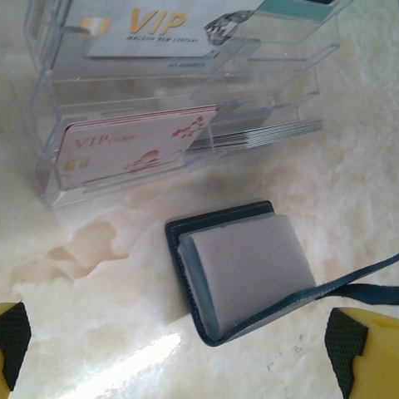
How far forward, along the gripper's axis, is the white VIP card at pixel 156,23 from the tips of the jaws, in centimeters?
7.8 cm.

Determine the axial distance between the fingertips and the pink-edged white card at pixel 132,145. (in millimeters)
92 mm.

